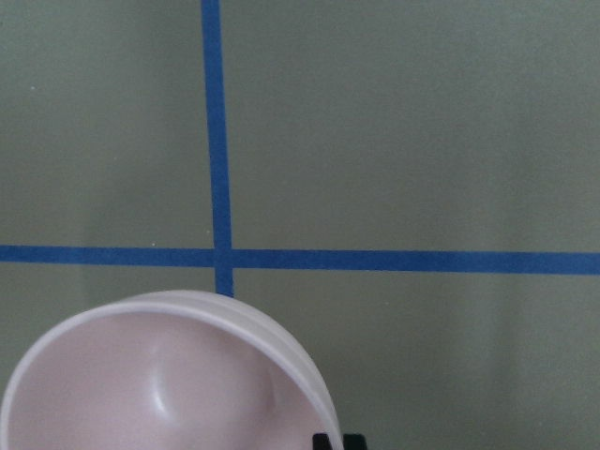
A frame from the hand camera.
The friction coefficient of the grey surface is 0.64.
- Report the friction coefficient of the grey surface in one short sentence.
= The grey surface has a friction coefficient of 0.64.
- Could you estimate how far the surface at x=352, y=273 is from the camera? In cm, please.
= 21.5
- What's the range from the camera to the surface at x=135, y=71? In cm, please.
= 23.1
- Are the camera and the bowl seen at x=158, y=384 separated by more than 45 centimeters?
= No
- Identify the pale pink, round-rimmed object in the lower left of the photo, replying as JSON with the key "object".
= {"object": "bowl or cup"}
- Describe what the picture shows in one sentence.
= A pale pink, rounded vessel is seen close up at the lower left, above a grey surface marked with two crossing blue lines, with a small dark object at the bottom edge.
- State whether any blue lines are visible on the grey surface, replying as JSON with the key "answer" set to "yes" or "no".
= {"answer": "yes"}
